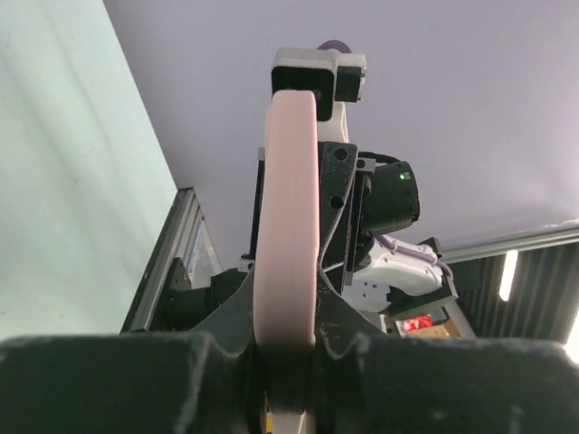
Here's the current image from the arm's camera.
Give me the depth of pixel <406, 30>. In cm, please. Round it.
65 centimetres

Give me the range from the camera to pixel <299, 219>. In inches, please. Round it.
3 inches

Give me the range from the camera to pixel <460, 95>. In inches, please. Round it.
28 inches

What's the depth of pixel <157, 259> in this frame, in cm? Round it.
58 centimetres

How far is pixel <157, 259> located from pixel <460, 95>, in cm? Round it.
63 centimetres

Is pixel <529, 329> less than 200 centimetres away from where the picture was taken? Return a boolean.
false

